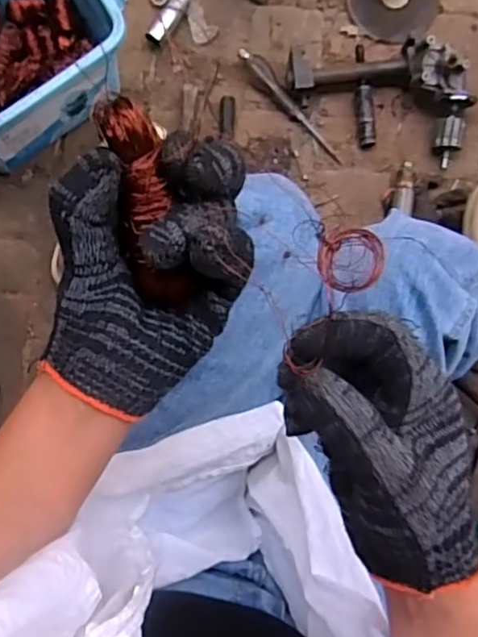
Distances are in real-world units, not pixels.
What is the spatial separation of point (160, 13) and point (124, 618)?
0.845m

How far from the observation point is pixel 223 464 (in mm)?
457

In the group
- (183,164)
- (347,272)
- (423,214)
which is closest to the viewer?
(183,164)

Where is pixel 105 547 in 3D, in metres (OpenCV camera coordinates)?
(-0.086, 0.147, 0.379)

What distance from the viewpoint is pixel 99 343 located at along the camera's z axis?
292 mm

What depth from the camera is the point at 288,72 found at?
89.1cm

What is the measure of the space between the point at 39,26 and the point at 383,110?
1.546 ft

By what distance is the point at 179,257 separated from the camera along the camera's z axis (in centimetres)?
26.8

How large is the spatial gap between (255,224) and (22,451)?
232 mm

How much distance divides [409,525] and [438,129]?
28.71 inches

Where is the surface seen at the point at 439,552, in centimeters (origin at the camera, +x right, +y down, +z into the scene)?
(9.0, 10.5, 27.2)

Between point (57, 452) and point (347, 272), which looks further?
point (347, 272)

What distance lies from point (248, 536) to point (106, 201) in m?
0.319

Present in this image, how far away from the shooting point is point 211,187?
0.894 ft

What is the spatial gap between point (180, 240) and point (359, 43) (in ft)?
2.449

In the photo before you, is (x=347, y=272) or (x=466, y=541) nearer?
(x=466, y=541)

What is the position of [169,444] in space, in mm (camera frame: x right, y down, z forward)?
(-49, 89, 425)

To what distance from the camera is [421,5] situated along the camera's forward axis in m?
0.920

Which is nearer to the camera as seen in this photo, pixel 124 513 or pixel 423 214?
pixel 124 513

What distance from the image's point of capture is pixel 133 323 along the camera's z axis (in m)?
0.295

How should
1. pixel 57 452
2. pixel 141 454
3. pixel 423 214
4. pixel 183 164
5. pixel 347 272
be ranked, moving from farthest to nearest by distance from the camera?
pixel 423 214 > pixel 141 454 > pixel 347 272 > pixel 57 452 > pixel 183 164

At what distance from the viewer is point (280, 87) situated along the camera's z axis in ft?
2.918

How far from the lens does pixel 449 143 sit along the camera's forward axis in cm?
87.3
